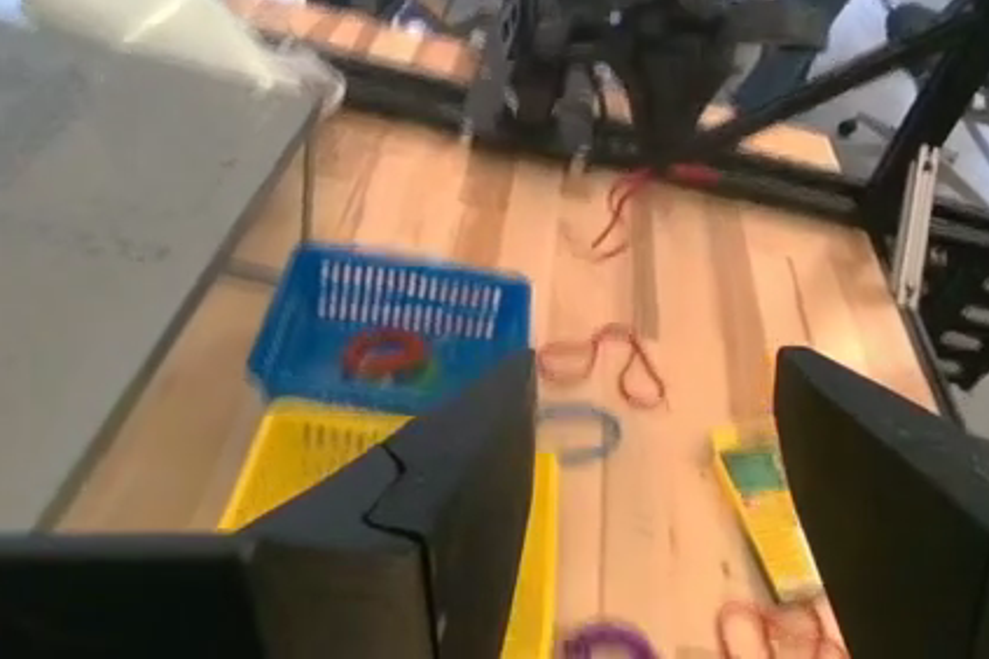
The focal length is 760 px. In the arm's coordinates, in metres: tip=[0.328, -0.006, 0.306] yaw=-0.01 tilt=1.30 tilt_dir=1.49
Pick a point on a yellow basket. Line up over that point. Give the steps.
Yellow basket: at (314, 438)
Going straight down, the gripper lands: below the image
Gap right in the image ≈ -0.100 m
Gap up in the image ≈ 0.182 m
Image right, in the arm's axes = (cos(yaw), sin(yaw)) = (cos(-0.01), sin(-0.01)) = (1.000, -0.010)
Image up, in the arm's axes = (-sin(yaw), cos(yaw)) = (0.010, 1.000)
Move = gap right × image right + gap up × image up = -0.100 × (1.000, -0.010) + 0.182 × (0.010, 1.000) = (-0.098, 0.183) m
Target = tip + move = (0.328, -0.006) + (-0.098, 0.183) = (0.230, 0.177) m
Length of the move = √((-0.098)² + 0.183²) = 0.208 m
Lined up before the move (within 0.02 m)? 0.208 ≥ 0.02, so no
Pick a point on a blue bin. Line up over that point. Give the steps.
Blue bin: at (349, 293)
Going straight down, the gripper lands: below the image
Gap right in the image ≈ -0.114 m
Gap up in the image ≈ 0.307 m
Image right, in the arm's axes = (cos(yaw), sin(yaw)) = (cos(-0.01), sin(-0.01)) = (1.000, -0.010)
Image up, in the arm's axes = (-sin(yaw), cos(yaw)) = (0.010, 1.000)
Move = gap right × image right + gap up × image up = -0.114 × (1.000, -0.010) + 0.307 × (0.010, 1.000) = (-0.111, 0.308) m
Target = tip + move = (0.328, -0.006) + (-0.111, 0.308) = (0.217, 0.302) m
Length of the move = √((-0.111)² + 0.308²) = 0.327 m
Lined up before the move (within 0.02 m)? 0.327 ≥ 0.02, so no
